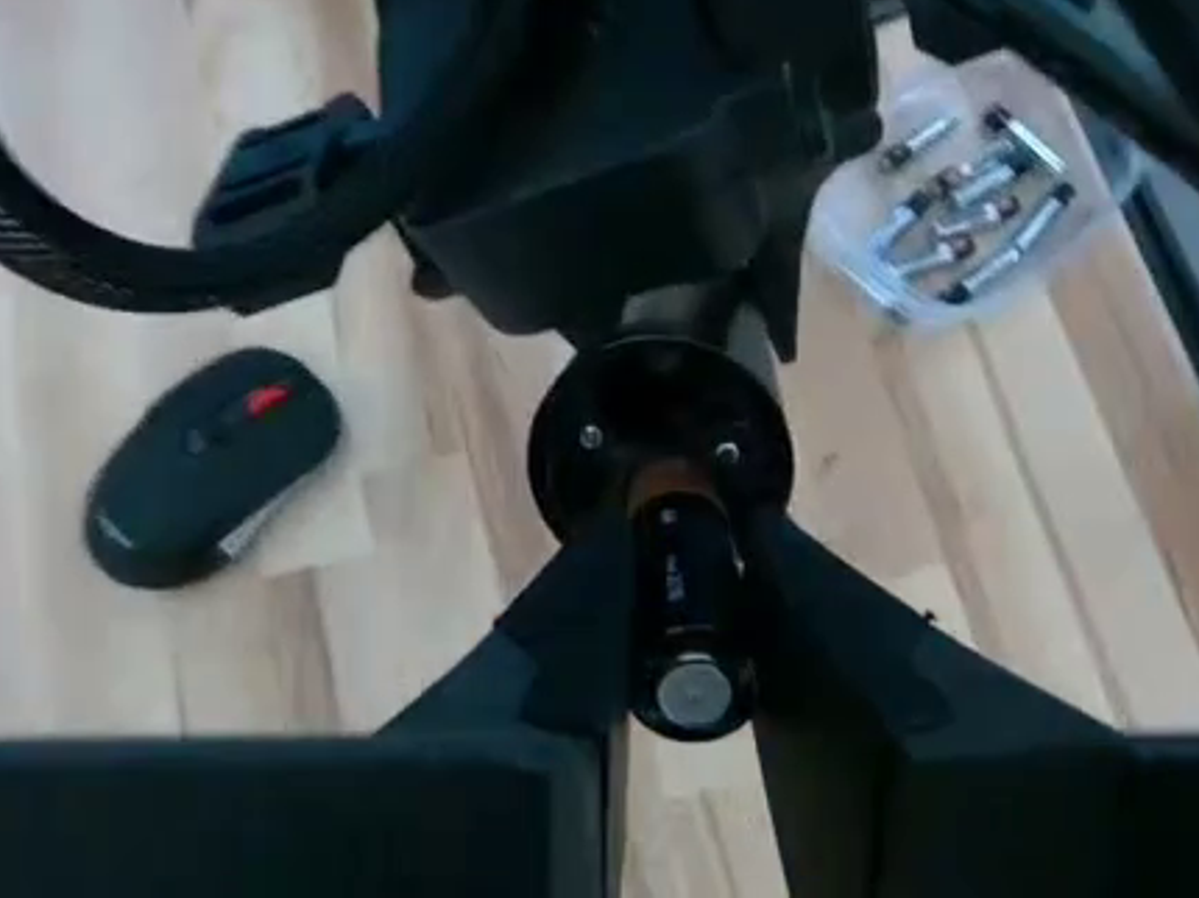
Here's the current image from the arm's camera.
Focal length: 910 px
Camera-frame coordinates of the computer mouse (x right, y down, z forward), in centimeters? (-15.1, 2.3, 34.7)
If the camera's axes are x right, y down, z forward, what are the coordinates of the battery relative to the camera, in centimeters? (0.8, 2.1, 8.7)
